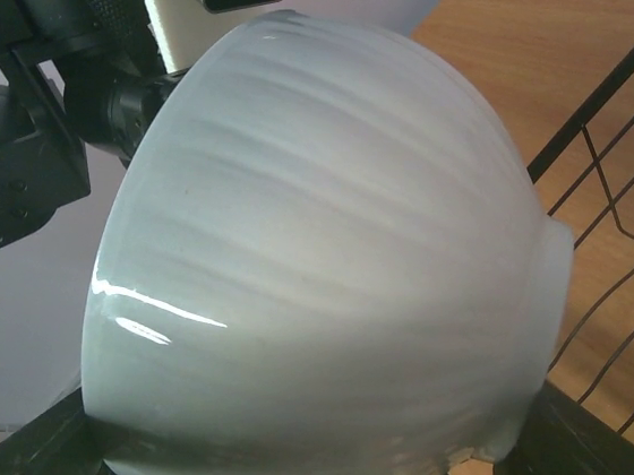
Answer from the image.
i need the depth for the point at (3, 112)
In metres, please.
Its depth is about 0.198 m.
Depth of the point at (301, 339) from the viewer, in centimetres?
6.2 cm.
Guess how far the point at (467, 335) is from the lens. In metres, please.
0.070 m or so.
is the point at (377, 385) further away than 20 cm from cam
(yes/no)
no
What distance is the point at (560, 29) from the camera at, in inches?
It's 18.9 in away.
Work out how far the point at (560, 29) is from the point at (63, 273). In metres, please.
Around 0.695 m.
